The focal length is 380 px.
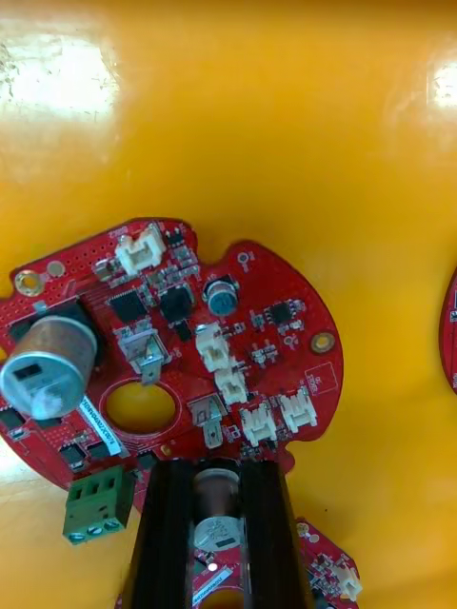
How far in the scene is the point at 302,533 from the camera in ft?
0.432

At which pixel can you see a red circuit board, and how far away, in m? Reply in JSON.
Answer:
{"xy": [182, 343], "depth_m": 0.096}

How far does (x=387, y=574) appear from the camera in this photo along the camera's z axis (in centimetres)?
16.4

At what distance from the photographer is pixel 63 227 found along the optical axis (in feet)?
0.284

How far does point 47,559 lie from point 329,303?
12.3cm

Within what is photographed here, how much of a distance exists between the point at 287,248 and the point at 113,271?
1.77 inches

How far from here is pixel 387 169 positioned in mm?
98

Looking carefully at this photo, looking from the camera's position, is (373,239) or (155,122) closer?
(155,122)

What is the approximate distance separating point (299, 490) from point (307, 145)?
0.379 feet

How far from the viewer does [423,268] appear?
0.111m

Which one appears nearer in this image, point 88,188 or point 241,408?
point 88,188

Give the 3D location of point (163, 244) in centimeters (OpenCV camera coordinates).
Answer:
(-1.3, -1.2, 8.7)

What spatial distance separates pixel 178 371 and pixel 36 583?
9.5 centimetres

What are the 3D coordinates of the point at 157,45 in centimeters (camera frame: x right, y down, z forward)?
(-1.3, -5.3, 7.8)

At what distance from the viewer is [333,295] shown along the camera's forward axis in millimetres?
108

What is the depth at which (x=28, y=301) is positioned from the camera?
0.283 feet

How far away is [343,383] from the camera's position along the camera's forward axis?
0.120m
